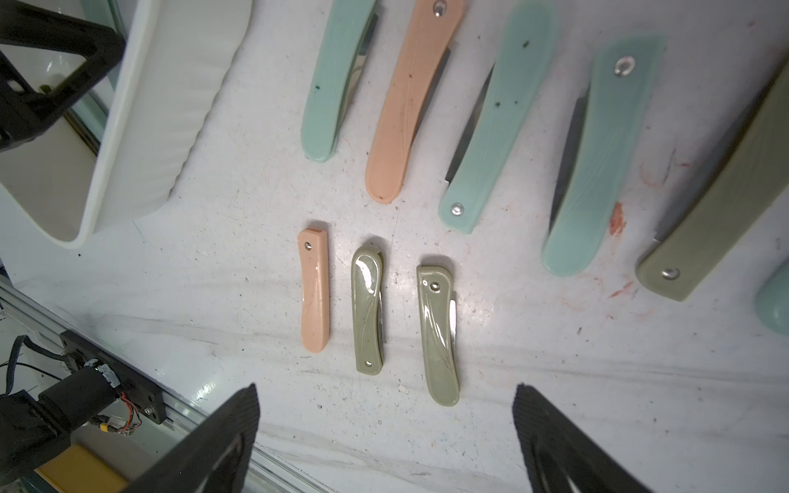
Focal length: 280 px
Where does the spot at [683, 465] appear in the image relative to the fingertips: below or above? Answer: The spot at [683, 465] appears below the fingertips in the image.
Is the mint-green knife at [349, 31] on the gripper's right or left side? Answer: Looks like left.
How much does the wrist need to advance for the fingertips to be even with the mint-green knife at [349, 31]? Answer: Still 0.104 m.
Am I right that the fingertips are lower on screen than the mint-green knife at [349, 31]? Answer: Yes.
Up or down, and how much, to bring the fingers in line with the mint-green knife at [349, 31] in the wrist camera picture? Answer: 0.116 m up in the tool frame.
